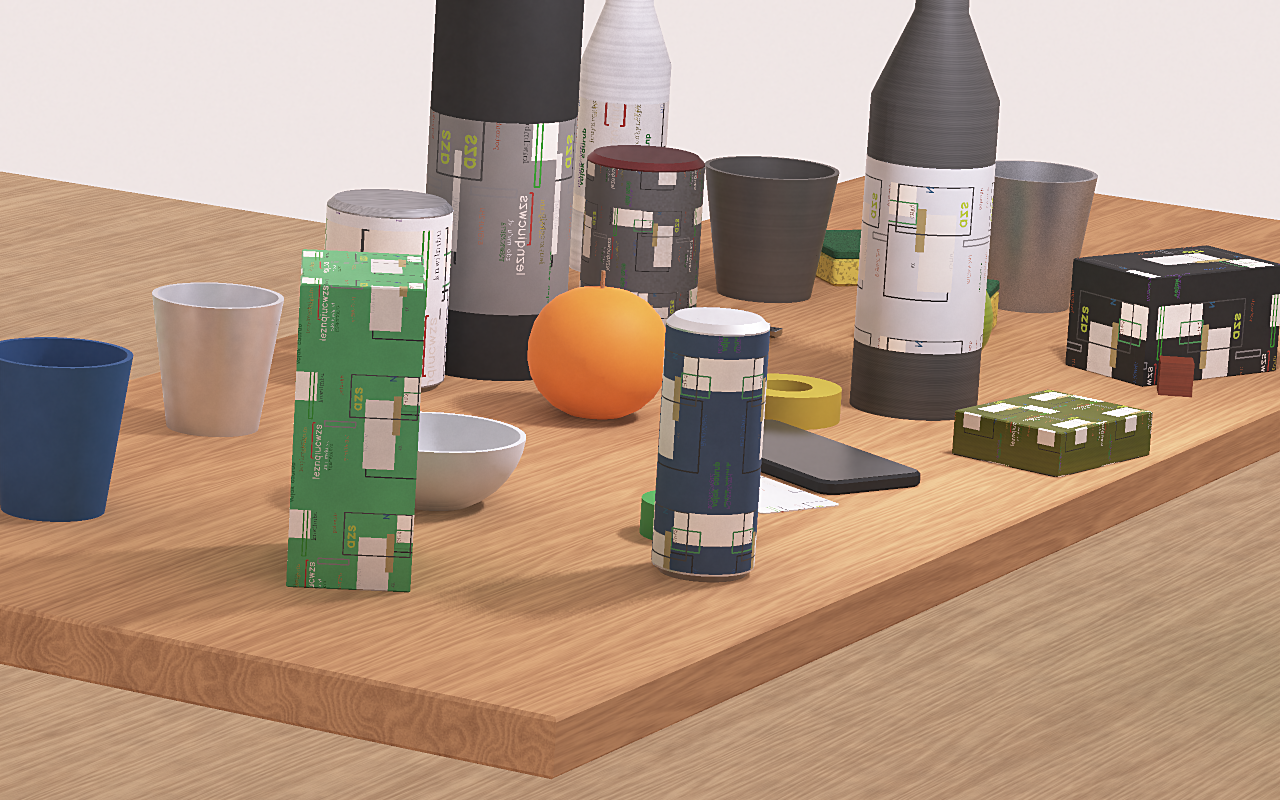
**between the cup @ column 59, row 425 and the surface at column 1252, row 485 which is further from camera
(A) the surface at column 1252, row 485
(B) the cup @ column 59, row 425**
A

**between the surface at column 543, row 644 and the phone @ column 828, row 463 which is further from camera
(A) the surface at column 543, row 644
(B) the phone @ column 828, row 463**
B

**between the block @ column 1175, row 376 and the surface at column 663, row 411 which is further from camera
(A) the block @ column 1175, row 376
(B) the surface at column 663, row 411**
A

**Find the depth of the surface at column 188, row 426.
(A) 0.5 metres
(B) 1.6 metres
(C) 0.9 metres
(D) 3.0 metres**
D

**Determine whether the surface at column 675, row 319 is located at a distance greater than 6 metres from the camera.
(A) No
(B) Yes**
A

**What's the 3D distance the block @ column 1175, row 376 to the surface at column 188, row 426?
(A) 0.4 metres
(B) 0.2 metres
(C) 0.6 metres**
C

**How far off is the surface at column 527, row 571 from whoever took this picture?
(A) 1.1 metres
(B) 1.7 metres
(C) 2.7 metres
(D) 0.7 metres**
C

